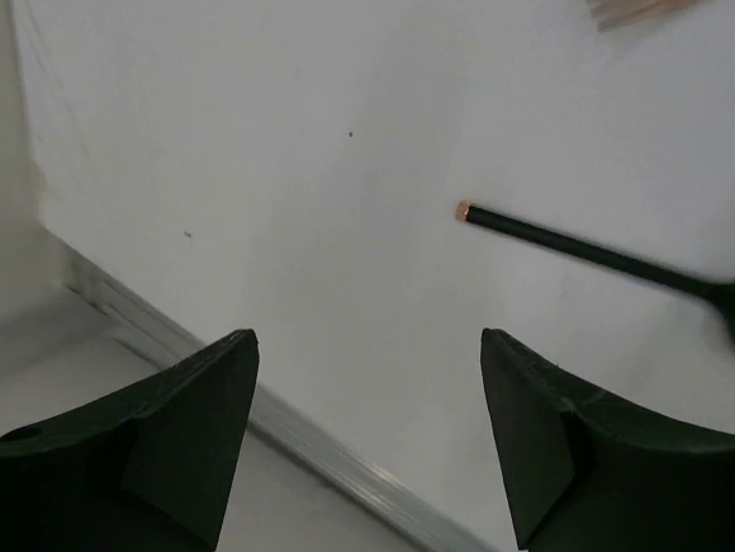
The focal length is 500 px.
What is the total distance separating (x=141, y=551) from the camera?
0.081 metres

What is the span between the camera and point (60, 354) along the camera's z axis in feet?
1.889

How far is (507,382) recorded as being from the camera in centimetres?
11.5

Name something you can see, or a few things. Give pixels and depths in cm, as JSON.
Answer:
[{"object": "black spoon", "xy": [584, 249], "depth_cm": 23.4}]

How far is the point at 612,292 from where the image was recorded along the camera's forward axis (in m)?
0.236

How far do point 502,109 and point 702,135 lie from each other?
0.278ft

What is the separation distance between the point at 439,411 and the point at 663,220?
0.181 metres

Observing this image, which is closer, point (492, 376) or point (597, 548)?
point (597, 548)

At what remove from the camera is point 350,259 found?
322 mm

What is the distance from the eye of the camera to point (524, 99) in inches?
8.98

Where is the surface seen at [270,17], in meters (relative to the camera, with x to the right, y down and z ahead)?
(-0.056, -0.149, 0.290)

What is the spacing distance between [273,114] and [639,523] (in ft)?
0.994

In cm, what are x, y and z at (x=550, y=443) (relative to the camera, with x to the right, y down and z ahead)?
(3.3, 3.0, 8.6)

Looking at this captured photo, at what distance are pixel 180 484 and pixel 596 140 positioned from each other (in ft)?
0.686

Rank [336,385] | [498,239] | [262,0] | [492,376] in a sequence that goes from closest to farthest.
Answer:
1. [492,376]
2. [498,239]
3. [262,0]
4. [336,385]

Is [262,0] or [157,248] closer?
[262,0]

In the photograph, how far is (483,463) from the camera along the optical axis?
32.1 centimetres

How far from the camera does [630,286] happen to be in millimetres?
230
